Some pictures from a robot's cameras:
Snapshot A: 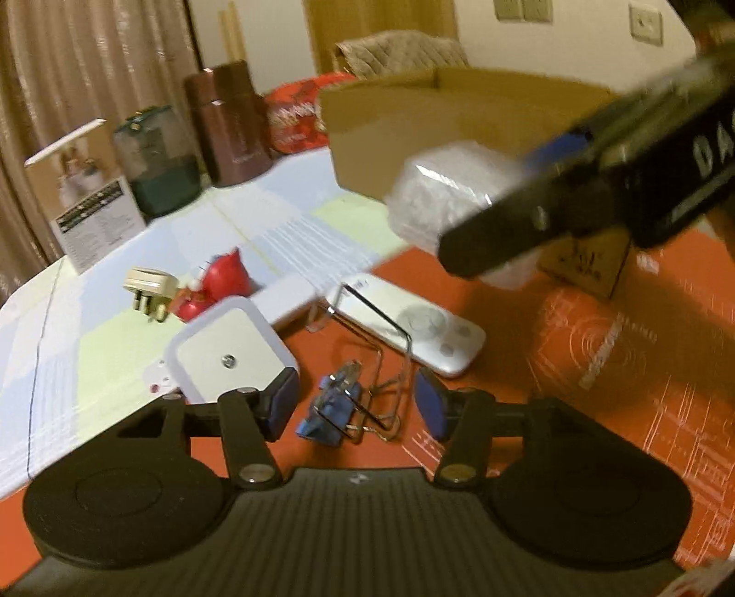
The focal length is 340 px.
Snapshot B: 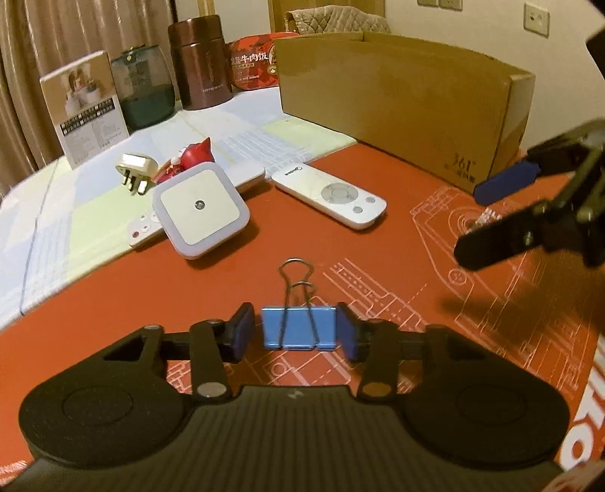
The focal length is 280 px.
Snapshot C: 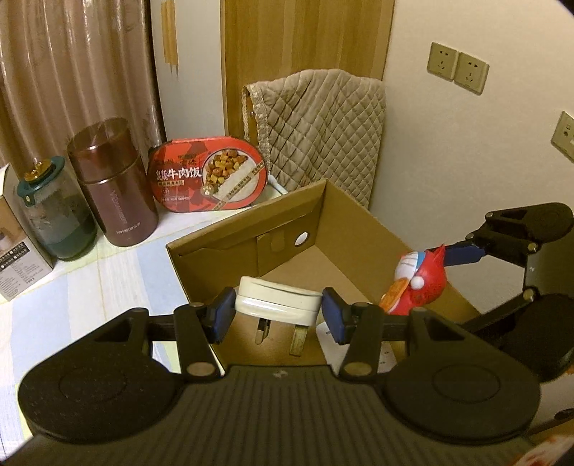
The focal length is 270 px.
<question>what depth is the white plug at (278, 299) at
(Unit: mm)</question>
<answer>139 mm.</answer>
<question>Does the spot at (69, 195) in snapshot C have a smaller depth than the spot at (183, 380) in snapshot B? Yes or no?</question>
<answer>No.</answer>
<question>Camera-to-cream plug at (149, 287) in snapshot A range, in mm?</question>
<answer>256 mm.</answer>
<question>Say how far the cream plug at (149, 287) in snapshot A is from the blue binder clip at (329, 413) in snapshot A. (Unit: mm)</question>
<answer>196 mm.</answer>
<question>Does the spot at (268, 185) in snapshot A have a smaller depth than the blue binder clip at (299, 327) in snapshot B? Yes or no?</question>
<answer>No.</answer>
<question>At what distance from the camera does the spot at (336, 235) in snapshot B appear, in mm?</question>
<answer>222 mm.</answer>
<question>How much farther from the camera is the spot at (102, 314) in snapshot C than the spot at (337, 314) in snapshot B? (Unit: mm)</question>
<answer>173 mm.</answer>
